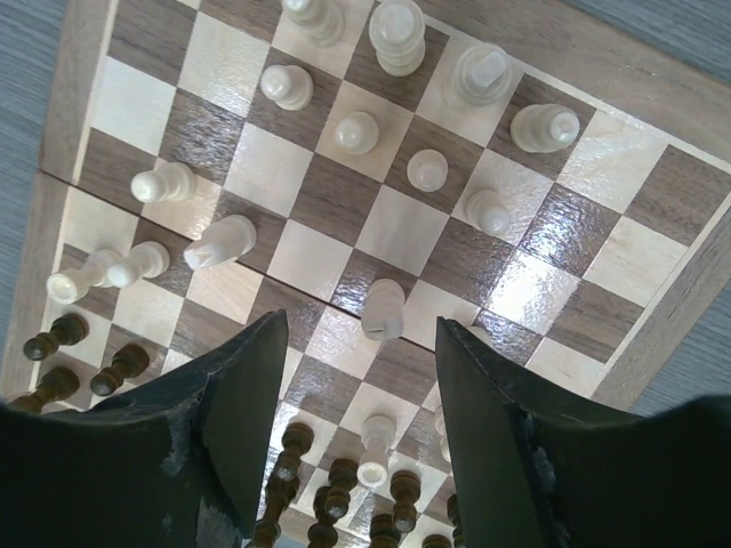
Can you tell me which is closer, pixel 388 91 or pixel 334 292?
pixel 388 91

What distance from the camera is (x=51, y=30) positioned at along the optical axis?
201mm

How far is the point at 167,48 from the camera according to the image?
0.174 meters

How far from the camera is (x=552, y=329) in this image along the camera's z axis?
0.193 metres

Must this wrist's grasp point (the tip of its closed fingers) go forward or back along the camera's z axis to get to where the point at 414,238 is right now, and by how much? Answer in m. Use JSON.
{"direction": "forward", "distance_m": 0.037}

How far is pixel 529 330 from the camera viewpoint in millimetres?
194

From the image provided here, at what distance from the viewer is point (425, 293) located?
0.194m

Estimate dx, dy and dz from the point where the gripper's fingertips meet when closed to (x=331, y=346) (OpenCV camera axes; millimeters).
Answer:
(-14, 16, 57)

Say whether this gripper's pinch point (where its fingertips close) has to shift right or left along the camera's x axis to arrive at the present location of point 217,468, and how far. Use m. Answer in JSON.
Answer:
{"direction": "left", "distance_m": 0.024}

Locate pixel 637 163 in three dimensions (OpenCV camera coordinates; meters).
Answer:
(0.103, -0.042, 0.169)

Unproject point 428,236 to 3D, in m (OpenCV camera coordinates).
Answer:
(0.026, -0.015, 0.186)

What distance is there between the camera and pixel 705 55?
6.96 inches

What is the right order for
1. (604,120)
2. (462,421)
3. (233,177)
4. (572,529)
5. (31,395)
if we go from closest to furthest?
(572,529), (462,421), (604,120), (233,177), (31,395)

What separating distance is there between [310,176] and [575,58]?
10.8cm

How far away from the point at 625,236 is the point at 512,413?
140 mm

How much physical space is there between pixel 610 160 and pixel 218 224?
0.505 feet

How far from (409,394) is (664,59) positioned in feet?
0.548

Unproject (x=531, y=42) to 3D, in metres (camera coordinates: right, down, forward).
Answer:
(0.060, -0.083, 0.160)

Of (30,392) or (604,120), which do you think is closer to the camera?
(604,120)

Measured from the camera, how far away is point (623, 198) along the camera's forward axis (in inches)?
6.83

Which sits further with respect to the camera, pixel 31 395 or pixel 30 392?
pixel 30 392

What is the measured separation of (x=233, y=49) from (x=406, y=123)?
0.072m

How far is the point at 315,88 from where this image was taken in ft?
0.567

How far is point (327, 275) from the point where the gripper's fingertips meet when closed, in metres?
0.052

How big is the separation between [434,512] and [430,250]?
0.142 metres

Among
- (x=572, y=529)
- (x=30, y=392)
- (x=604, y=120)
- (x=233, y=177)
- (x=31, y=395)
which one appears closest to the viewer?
(x=572, y=529)

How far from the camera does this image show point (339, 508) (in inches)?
8.07
